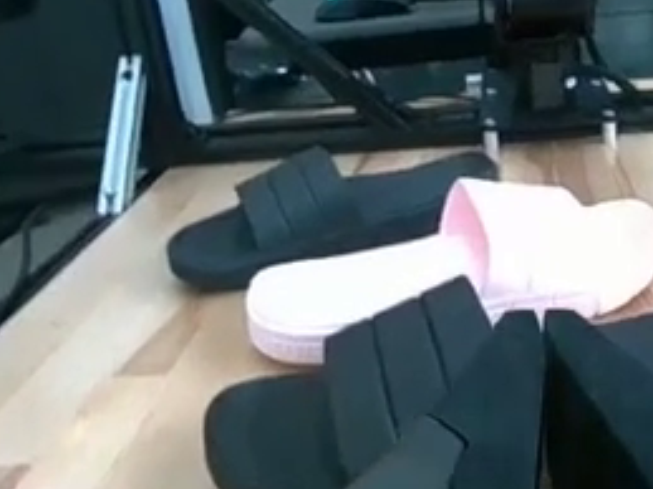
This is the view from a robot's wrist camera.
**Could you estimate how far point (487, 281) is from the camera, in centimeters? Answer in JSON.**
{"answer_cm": 42.5}

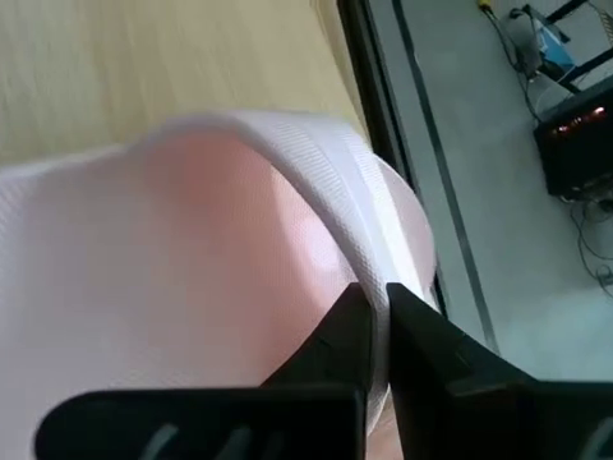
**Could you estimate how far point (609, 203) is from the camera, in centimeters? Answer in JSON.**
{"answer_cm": 272.6}

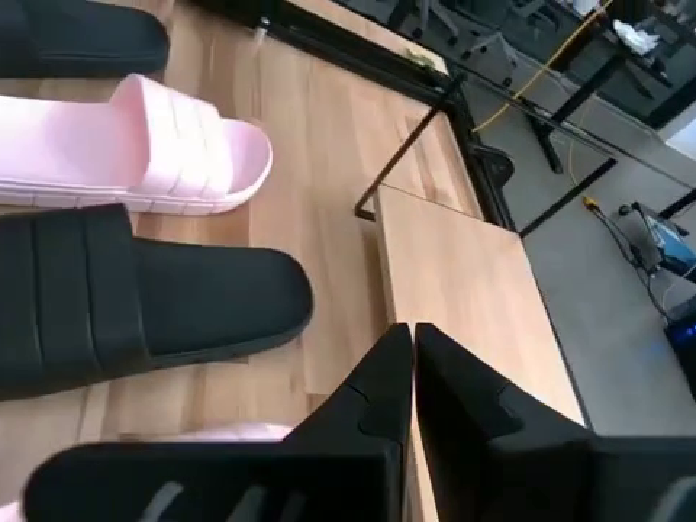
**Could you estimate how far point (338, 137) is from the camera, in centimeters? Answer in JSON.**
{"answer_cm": 56.4}

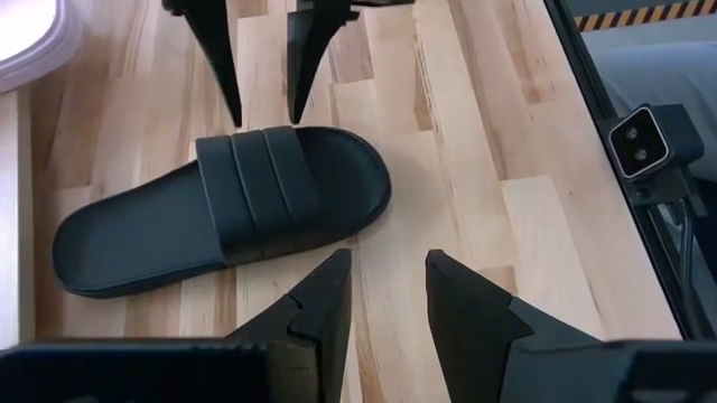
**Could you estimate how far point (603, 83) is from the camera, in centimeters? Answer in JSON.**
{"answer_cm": 33.1}

